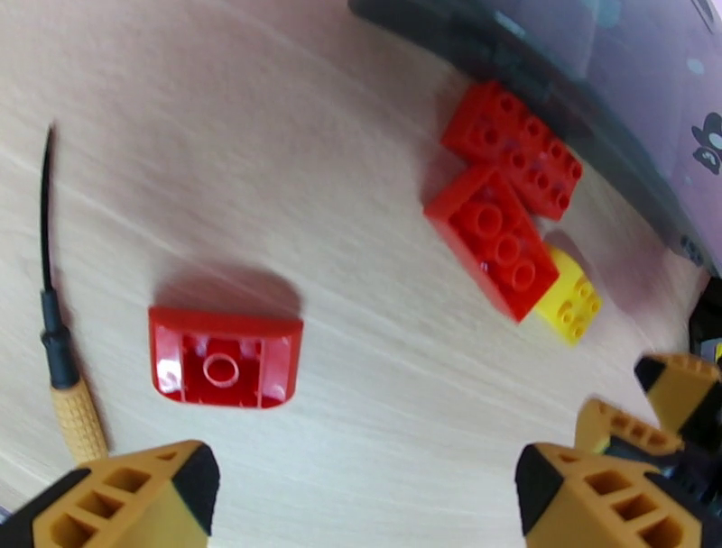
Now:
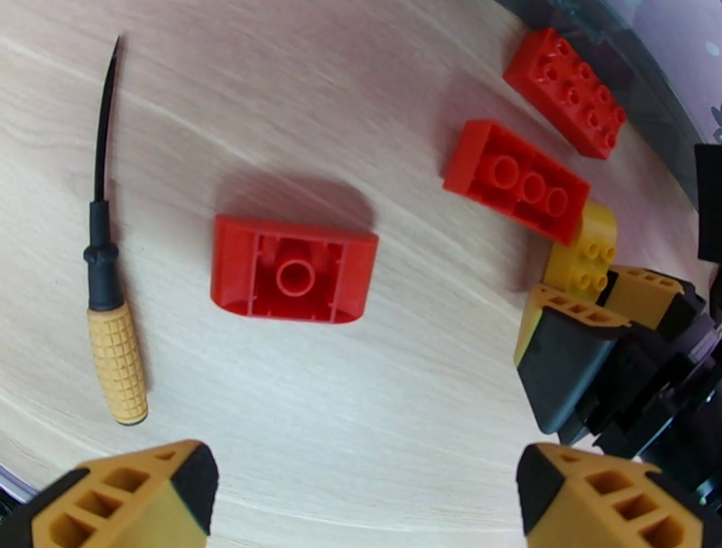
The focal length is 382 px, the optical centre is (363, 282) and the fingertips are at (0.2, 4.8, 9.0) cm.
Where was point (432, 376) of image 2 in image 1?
[374, 441]
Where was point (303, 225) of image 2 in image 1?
[228, 316]
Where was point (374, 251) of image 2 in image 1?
[295, 342]
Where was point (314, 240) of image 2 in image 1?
[232, 338]
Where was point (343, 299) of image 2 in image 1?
[268, 388]
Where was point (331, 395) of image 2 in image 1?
[276, 459]
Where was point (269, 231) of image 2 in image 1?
[191, 330]
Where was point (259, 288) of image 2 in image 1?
[189, 380]
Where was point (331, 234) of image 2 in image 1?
[249, 331]
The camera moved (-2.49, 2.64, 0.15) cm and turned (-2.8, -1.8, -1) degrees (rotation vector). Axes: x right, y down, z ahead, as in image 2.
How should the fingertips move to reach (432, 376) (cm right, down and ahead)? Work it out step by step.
Same point in image 1: (374, 441)
Lens distortion: small
With the camera's turn undone = (374, 441) rotated by (2.8, 1.8, 1) degrees = (383, 420)
Disparity in x = 383 − 432 = -49 px
Pixels from centre = 383 − 363 = 20 px
Depth = (focal length × move right − pixels from centre × move ahead) ÷ disparity = (382 × (-2.49) − 20 × 0.15) ÷ (-49) = (-951.18 − 3) ÷ (-49) = -954.18 ÷ (-49) = 19.5 cm
Right of the camera ≈ 3.7 cm
Down from the camera ≈ 5.0 cm
Offset = (right, down, depth) − fingertips = (3.7, 5.0, 19.5) − (0.2, 4.8, 9.0) = (3.5, 0.2, 10.5) cm
Between the fingers? no
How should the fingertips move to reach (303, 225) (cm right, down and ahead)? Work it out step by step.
Same point in image 1: (228, 316)
Lens distortion: small
With the camera's turn undone = (228, 316) rotated by (2.8, 1.8, 1) degrees = (241, 295)
Disparity in y = 295 − 225 = 70 px
Pixels from centre = 295 − 282 = 13 px
Depth = (focal length × move down − pixels from centre × move ahead) ÷ disparity = (382 × 2.64 − 13 × 0.15) ÷ 70 = (1008.48 − 1.95) ÷ 70 = 1006.53 ÷ 70 = 14.4 cm
Right of the camera = (x − centre x) × depth ÷ focal length = (303 − 363) × 14.4 ÷ 382 = -2.3 cm
Down from the camera = (y − centre y) × depth ÷ focal length = (225 − 282) × 14.4 ÷ 382 = -2.1 cm
Offset = (right, down, depth) − fingertips = (-2.3, -2.1, 14.4) − (0.2, 4.8, 9.0) = (-2.5, -6.9, 5.4) cm
Between the fingers? no
